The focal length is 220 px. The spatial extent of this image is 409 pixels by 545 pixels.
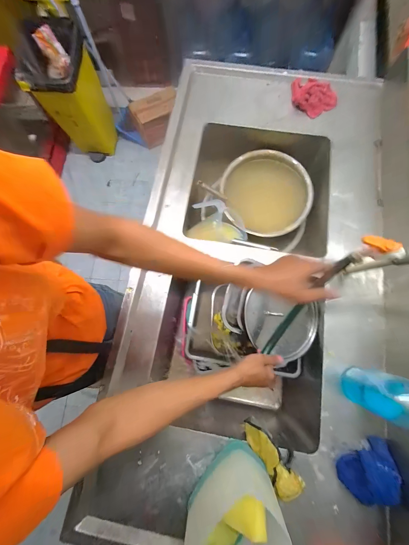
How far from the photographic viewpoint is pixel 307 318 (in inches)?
27.19

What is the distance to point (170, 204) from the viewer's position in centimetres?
72.9

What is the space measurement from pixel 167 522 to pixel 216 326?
0.470m

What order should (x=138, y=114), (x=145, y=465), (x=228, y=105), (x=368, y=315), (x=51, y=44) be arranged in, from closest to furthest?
(x=145, y=465)
(x=368, y=315)
(x=228, y=105)
(x=51, y=44)
(x=138, y=114)

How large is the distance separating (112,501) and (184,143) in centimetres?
98.5

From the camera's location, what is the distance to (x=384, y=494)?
1.499ft

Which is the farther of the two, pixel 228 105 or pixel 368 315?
pixel 228 105

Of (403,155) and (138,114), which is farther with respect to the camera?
(138,114)

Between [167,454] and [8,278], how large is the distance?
0.568 metres

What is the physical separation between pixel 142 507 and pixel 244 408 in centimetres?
44.3

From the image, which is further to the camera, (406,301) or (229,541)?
(406,301)

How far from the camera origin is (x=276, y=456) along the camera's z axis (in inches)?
19.42

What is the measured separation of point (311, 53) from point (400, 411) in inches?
92.46

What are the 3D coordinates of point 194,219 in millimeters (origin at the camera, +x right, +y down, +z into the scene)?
(-37, -195, 799)

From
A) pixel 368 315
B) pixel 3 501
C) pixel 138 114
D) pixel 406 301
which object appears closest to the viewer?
pixel 3 501

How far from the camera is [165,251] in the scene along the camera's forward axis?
33.9 centimetres

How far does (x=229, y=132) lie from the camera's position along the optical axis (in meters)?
0.785

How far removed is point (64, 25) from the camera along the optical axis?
131.3 centimetres

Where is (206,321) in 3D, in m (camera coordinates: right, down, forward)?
(0.008, 0.168, 0.739)

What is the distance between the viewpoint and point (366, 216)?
71.2cm

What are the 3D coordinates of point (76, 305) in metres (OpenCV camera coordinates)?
(-0.266, 0.069, 0.450)

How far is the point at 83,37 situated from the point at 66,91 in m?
0.493

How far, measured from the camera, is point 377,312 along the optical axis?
0.655 m
